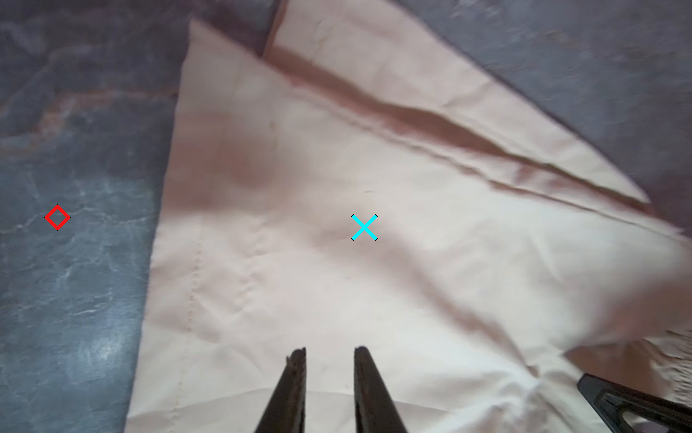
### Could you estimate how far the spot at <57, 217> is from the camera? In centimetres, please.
Approximately 11.2cm

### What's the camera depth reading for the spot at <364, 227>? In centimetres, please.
Approximately 16.7cm

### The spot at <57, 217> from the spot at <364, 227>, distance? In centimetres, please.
Approximately 14.9cm

